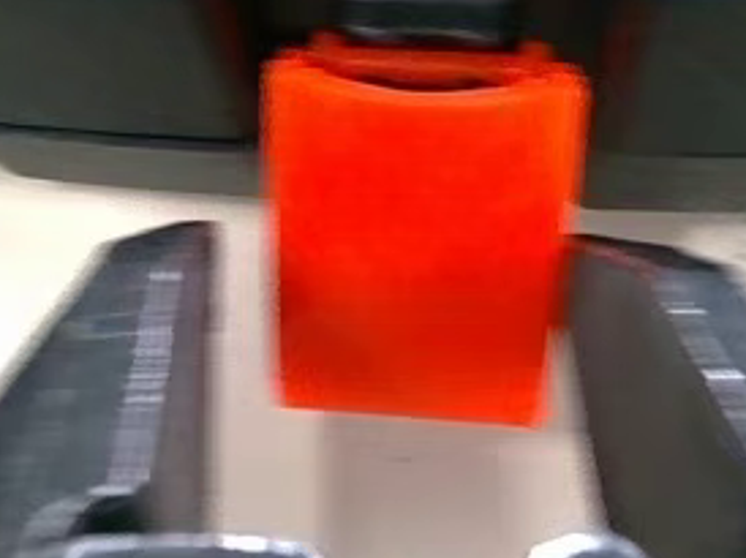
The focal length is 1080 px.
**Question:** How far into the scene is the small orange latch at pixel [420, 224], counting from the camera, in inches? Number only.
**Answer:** 4.2

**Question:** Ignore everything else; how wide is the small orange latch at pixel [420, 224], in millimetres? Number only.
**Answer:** 29

